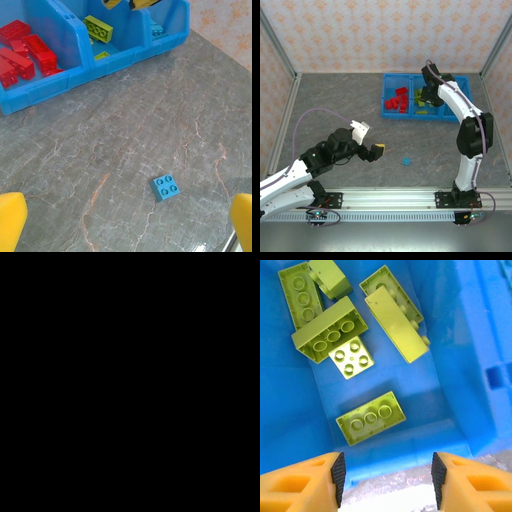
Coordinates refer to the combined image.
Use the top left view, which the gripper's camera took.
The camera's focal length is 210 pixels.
- How far past the fingertips, in the pointing direction, is the containers near (39, 90)? I need it in cm. No need to be exact. Reply in plain English.
- 24 centimetres along the approach axis.
- Is the containers near (39, 90) sitting left or right of the fingertips? Reply in plain English.
- I'm going with left.
